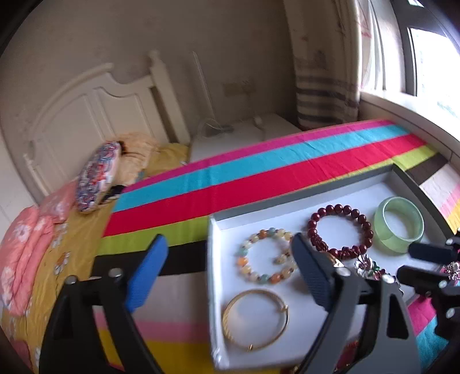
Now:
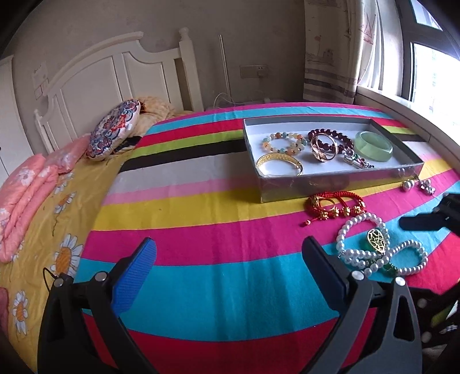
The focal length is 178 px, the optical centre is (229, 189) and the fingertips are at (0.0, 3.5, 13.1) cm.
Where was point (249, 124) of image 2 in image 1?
[222, 218]
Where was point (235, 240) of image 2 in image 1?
out of view
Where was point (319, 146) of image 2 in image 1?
[322, 250]
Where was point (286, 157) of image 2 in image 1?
[268, 292]
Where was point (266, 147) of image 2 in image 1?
[242, 267]
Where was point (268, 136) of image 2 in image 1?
[247, 239]
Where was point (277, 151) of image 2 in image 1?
[255, 282]
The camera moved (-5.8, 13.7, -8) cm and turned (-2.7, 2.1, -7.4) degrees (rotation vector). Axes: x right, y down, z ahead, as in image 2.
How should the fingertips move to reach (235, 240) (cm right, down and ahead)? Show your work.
Match in image 1: out of view, so can't triangulate
Estimated depth: about 15.5 cm
Right of the camera: about 0.5 cm
Down from the camera: about 4.6 cm
From the fingertips = (right, down, depth) - fingertips = (0.5, 4.6, 15.5) - (0.0, 3.5, 13.1) = (0.5, 1.1, 2.4) cm
Between the fingers? no
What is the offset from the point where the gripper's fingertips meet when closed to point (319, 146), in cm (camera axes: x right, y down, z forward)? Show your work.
Match in image 1: (322, 250)
Lens distortion: too large to triangulate
Estimated depth: about 24.3 cm
Right of the camera: about 13.9 cm
Down from the camera: about -6.7 cm
From the fingertips = (right, down, depth) - fingertips = (13.9, -6.7, 24.3) - (0.0, 3.5, 13.1) = (13.9, -10.2, 11.2) cm
Between the fingers? no
